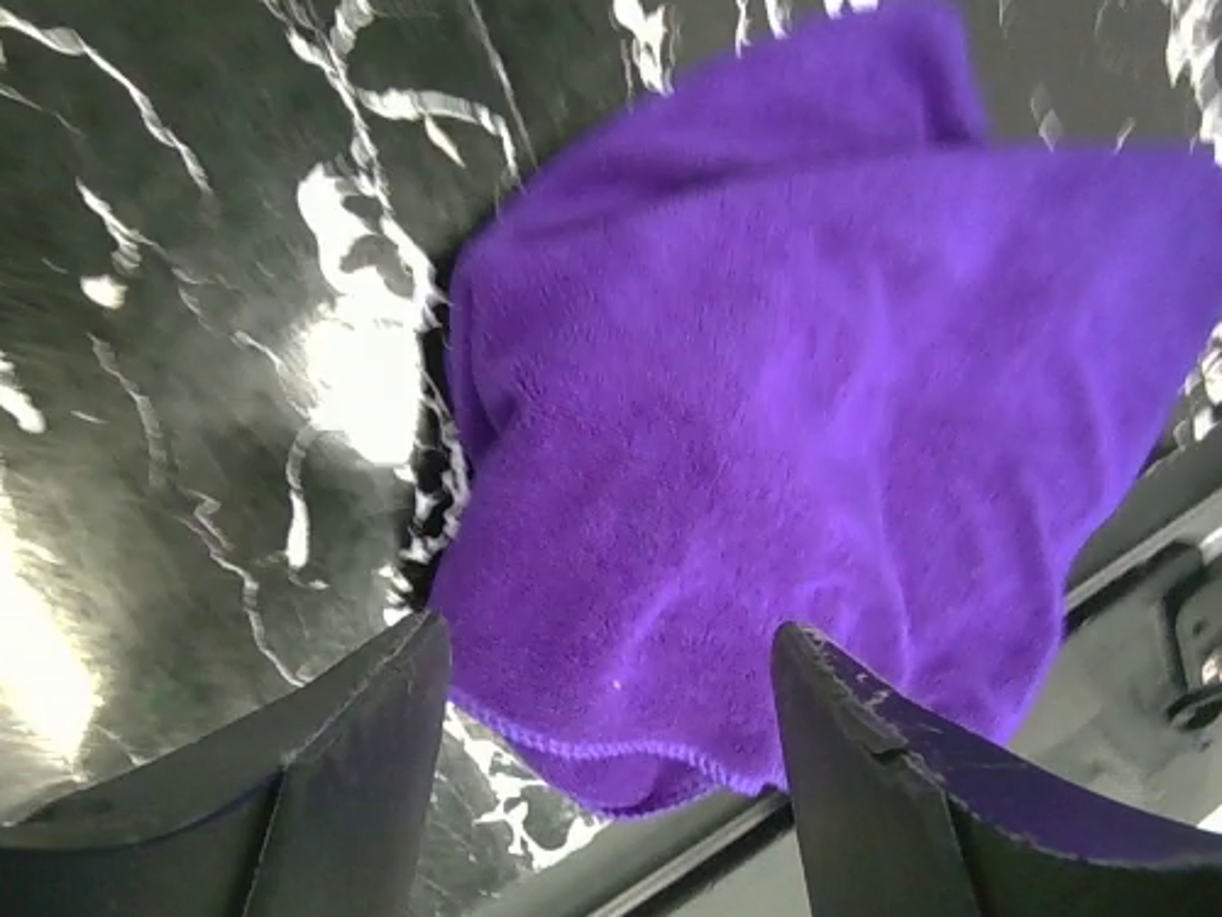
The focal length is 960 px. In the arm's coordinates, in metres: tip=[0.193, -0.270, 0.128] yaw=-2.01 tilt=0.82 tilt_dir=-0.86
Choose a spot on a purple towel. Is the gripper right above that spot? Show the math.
Purple towel: at (817, 358)
Where the gripper would land: (452, 550)
Gap right in the picture ~ 0.105 m
Gap up in the picture ~ 0.052 m
Picture right, in the arm's axes = (cos(yaw), sin(yaw)) = (cos(-2.01), sin(-2.01)) = (-0.425, -0.905)
Picture up, in the arm's axes = (-sin(yaw), cos(yaw)) = (0.905, -0.425)
Move = gap right * picture right + gap up * picture up = 0.105 * (-0.425, -0.905) + 0.052 * (0.905, -0.425) = (0.002, -0.117) m
Target = tip + move = (0.193, -0.270) + (0.002, -0.117) = (0.195, -0.387) m
Length of the move = sqrt(0.002**2 + (-0.117)**2) = 0.117 m
Lined up (within 0.02 m)? 0.117 >= 0.02, so no
